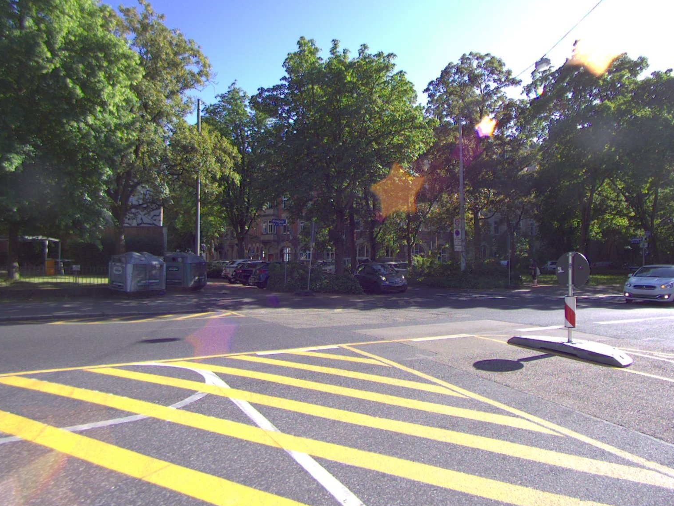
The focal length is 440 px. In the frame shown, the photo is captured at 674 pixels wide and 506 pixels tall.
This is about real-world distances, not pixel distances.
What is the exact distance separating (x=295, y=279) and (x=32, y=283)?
33.1 feet

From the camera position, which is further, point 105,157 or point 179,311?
point 105,157

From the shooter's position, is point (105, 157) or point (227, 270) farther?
point (227, 270)

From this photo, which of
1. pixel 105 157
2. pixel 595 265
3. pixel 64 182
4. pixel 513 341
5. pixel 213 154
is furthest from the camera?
pixel 595 265

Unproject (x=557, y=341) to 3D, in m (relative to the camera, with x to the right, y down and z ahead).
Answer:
(3.64, 1.40, 7.28)

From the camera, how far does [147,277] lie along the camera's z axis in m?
16.0

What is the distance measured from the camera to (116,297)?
48.5 ft

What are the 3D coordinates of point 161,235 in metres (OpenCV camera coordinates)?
(-14.22, -1.32, 34.96)

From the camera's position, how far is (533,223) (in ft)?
191

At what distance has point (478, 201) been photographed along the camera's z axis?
96.5ft

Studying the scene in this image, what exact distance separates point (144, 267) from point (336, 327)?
9.67 m

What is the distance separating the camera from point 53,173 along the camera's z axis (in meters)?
15.7

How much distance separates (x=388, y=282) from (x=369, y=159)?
6645 mm

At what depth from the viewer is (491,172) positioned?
86.2 feet

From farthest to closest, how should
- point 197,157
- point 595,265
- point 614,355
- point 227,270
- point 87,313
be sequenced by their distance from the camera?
1. point 595,265
2. point 227,270
3. point 197,157
4. point 87,313
5. point 614,355

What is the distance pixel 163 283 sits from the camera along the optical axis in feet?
59.1

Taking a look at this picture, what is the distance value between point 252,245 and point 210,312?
191ft

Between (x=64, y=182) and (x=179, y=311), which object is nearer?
(x=179, y=311)

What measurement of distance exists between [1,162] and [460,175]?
80.3 ft

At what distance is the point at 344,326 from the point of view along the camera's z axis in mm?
9473

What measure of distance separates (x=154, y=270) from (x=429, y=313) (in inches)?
406

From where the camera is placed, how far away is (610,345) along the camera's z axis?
22.6 ft

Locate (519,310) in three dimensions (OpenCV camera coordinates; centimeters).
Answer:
(532, 161, 1285)
